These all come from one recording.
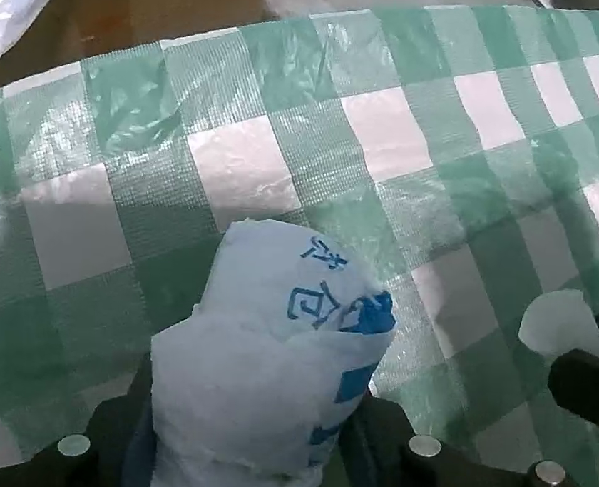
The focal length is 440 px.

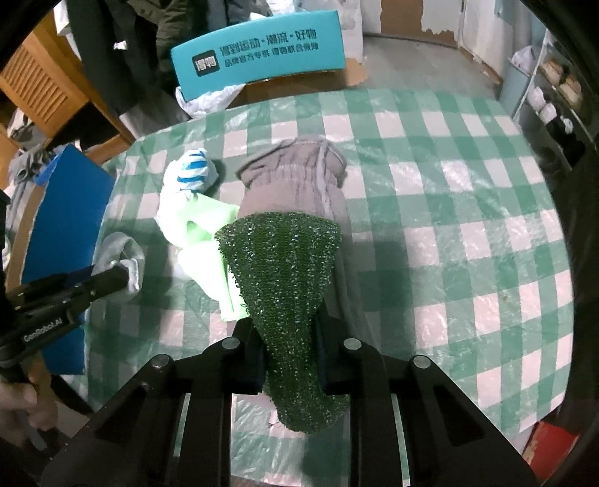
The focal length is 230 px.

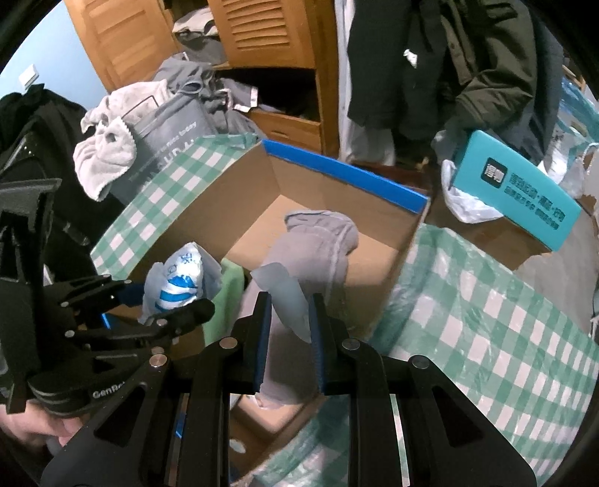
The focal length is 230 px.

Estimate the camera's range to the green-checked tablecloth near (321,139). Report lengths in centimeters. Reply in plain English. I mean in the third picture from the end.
Seen from the camera, the green-checked tablecloth near (321,139) lies at a depth of 15.5 centimeters.
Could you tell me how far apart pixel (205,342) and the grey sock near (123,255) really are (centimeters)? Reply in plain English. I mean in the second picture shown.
The direct distance between pixel (205,342) and the grey sock near (123,255) works out to 10.7 centimeters.
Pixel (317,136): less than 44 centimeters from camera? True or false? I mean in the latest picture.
False.
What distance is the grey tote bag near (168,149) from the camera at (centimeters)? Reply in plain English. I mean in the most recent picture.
The z-distance from the camera to the grey tote bag near (168,149) is 49.8 centimeters.
